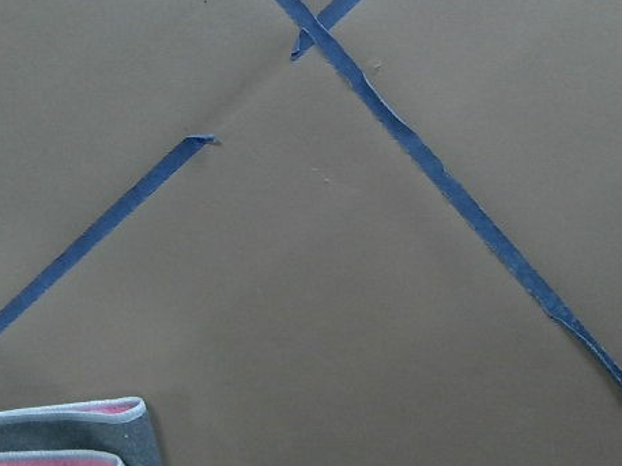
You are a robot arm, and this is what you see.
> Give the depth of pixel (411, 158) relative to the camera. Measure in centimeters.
Looks like 33.0 cm.
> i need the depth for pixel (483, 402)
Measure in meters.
Roughly 0.339 m from the viewpoint.
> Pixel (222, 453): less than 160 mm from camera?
no
